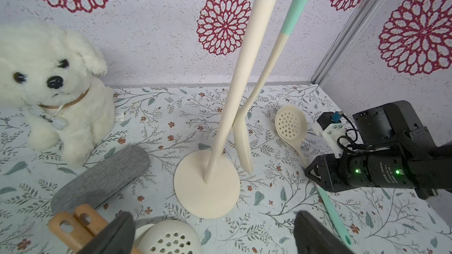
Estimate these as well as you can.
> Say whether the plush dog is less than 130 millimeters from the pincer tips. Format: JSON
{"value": false}
